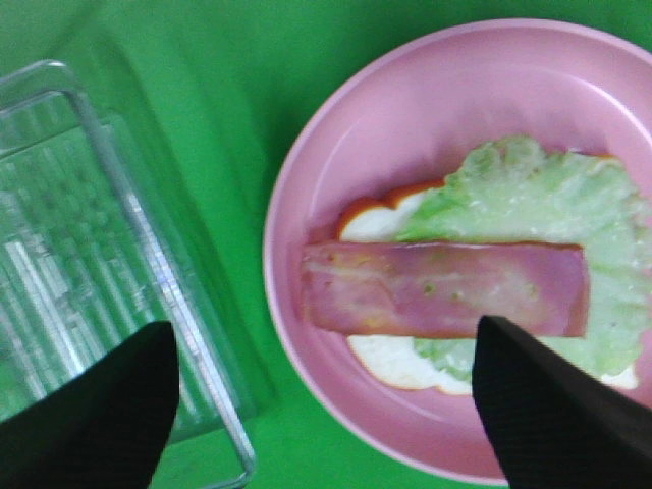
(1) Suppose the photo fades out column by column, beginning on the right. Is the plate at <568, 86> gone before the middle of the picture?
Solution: Yes.
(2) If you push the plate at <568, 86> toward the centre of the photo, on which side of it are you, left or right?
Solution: Right.
